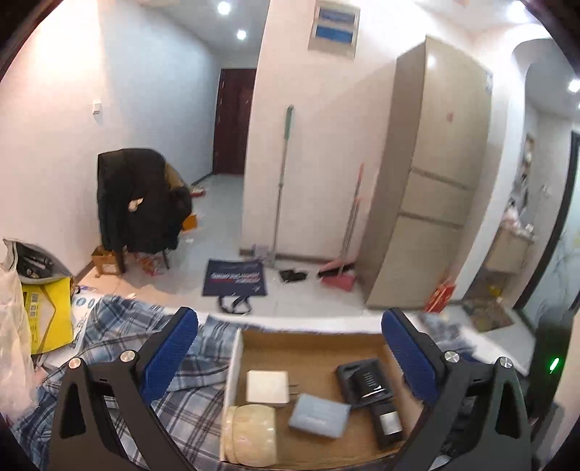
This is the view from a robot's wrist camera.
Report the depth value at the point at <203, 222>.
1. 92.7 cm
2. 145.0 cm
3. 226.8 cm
3
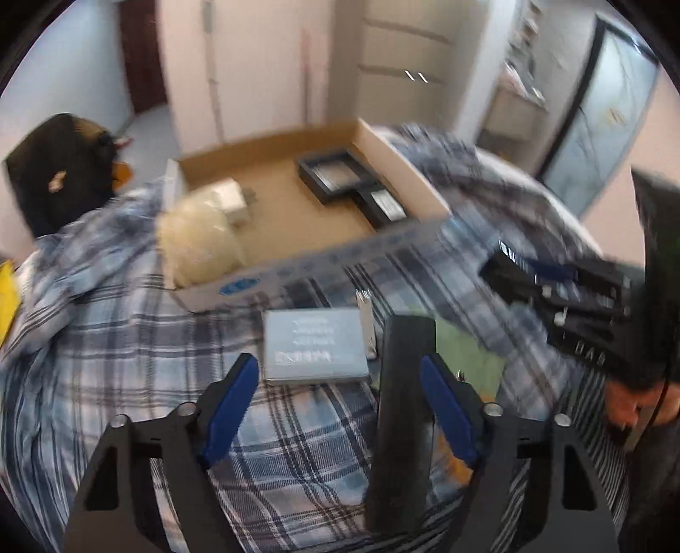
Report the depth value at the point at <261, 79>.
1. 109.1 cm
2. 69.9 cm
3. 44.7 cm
1
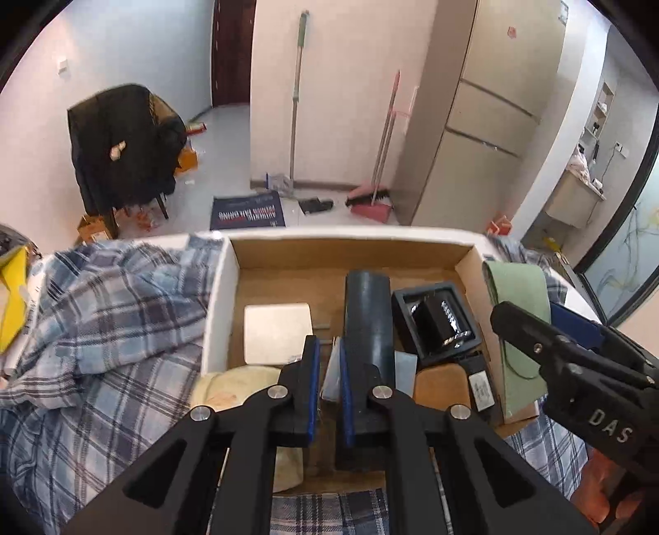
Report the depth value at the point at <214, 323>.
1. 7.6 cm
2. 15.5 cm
2
